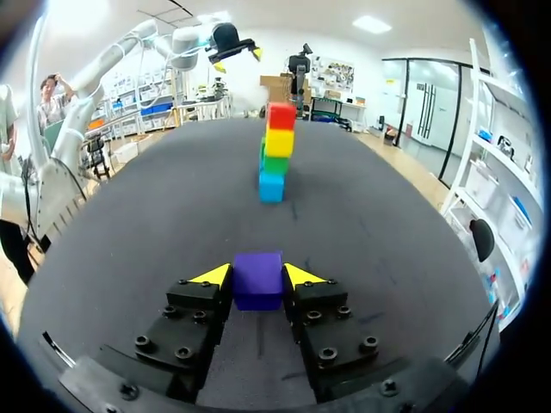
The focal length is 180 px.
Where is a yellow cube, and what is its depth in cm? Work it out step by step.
Position in the image: (280, 141)
Edge pixels: (265, 143), (293, 143)
Apparent size = 293 - 265 = 28 px
Real size ≈ 3.3 cm
Distance = focal length * real size / apparent size = 180 * 3.3 / 28 = 21.2 cm
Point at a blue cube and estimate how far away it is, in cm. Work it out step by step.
Position in the image: (270, 184)
Edge pixels: (272, 175), (272, 202)
Apparent size = 202 - 175 = 27 px
Real size ≈ 3.6 cm
Distance = focal length * real size / apparent size = 180 * 3.6 / 27 = 24.0 cm
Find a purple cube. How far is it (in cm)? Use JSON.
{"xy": [256, 270], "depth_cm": 10.1}
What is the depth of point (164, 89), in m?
3.185
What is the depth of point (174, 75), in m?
2.965
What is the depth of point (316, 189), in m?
0.272
